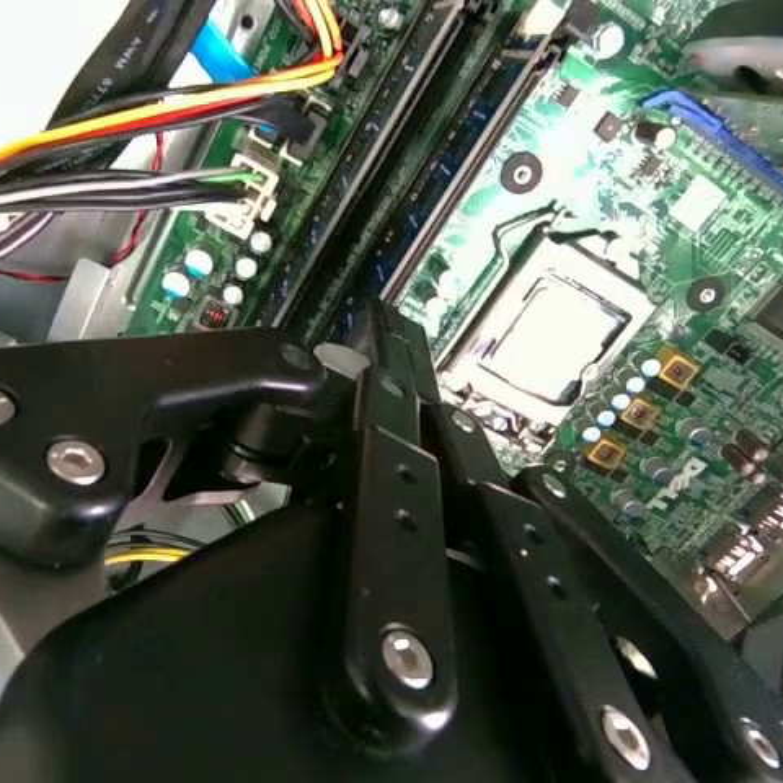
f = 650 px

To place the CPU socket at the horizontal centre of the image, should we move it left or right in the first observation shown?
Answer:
left
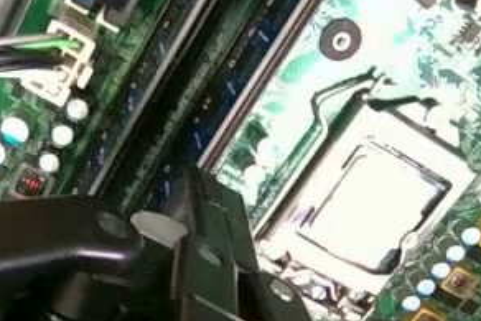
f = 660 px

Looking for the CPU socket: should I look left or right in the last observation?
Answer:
right
